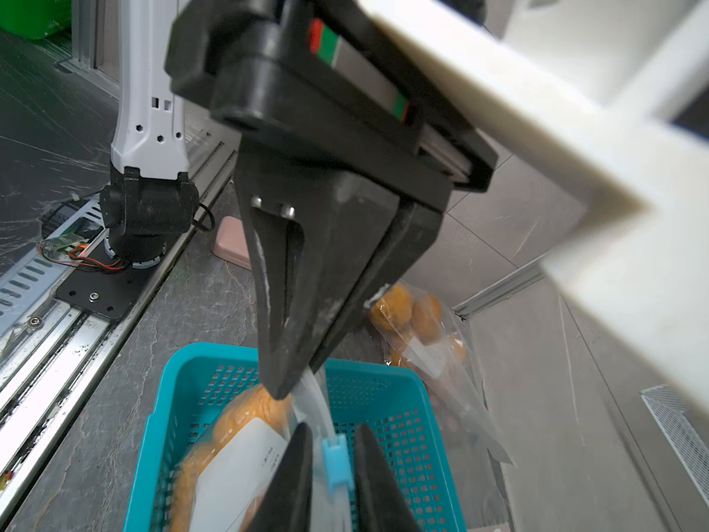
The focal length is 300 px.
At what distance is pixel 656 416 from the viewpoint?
42.0cm

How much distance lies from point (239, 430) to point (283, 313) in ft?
0.495

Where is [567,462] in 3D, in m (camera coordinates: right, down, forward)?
(0.387, 0.335, 0.567)

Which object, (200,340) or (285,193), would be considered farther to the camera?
(200,340)

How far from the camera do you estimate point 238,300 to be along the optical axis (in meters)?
0.454

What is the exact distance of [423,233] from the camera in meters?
0.093

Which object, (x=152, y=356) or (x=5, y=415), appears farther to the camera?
(x=152, y=356)

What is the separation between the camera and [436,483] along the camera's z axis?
0.377 meters

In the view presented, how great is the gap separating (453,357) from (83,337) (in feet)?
1.771

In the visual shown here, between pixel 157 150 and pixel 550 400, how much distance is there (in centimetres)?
78.1

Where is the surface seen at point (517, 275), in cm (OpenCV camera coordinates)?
(41.6, 2.3, 79.1)

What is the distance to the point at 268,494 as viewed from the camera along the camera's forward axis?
0.211 feet

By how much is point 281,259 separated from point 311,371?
3.9 cm

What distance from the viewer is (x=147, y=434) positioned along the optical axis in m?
0.225

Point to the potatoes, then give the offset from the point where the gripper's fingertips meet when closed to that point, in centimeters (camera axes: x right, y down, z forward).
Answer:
(245,409), offset (-7.7, 4.9, 12.3)

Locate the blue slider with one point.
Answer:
(335,464)

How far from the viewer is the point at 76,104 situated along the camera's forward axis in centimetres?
45.1

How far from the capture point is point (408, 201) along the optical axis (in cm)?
8.7

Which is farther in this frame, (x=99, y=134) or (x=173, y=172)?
(x=99, y=134)
